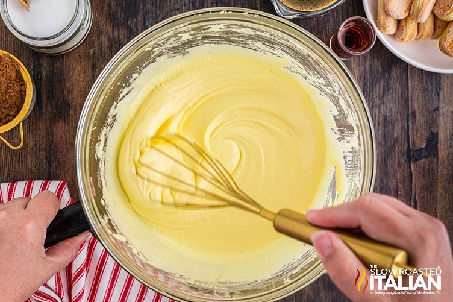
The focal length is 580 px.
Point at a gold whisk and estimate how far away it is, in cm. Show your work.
Location: (229, 194)
Endpoints: (140, 155), (410, 266)
Apparent size = sqrt((410 - 140)**2 + (266 - 155)**2) = 292 px
True size ~ 25.0 cm
Distance = focal length * true size / apparent size = 580 * 25.0 / 292 = 49.7 cm
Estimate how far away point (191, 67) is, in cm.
51.4
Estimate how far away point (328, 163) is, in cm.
50.9
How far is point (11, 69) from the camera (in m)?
0.52
